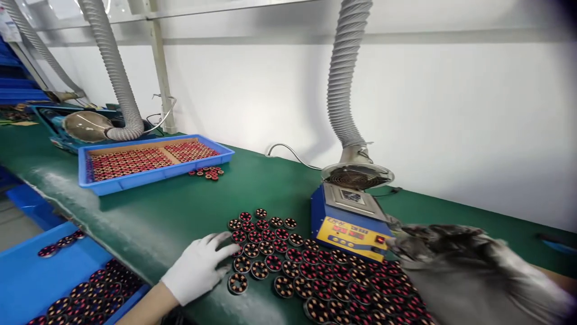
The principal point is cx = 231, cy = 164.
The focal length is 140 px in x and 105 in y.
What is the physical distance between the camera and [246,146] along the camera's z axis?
93.9 cm

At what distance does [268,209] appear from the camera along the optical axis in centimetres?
47.3

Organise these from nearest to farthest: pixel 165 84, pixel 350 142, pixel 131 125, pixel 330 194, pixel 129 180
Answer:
pixel 330 194 < pixel 129 180 < pixel 350 142 < pixel 131 125 < pixel 165 84

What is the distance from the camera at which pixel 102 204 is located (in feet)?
1.501

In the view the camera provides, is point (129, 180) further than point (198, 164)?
No

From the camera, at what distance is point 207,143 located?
850 mm

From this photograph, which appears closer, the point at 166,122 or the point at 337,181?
the point at 337,181

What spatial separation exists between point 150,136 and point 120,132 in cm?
35.8

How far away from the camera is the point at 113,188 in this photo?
1.514 ft

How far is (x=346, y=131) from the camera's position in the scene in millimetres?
536

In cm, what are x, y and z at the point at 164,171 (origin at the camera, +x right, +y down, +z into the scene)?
(-25.7, 3.5, 54.8)

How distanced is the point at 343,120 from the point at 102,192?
2.961 ft

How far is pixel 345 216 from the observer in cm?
37.7

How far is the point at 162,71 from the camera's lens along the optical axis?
0.778m

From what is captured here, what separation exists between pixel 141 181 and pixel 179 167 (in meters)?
0.145

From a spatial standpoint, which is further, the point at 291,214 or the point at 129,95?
the point at 129,95

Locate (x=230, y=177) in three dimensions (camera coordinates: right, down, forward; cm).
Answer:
(-0.7, 7.2, 63.4)

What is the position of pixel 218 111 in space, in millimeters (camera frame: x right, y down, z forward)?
(-85, -444, 899)

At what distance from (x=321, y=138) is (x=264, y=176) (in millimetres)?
395

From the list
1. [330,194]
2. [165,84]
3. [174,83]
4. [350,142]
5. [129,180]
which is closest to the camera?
[330,194]

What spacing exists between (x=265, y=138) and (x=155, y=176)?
2.094ft

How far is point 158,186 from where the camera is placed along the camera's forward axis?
1.765ft

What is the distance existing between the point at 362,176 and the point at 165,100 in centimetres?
109.3
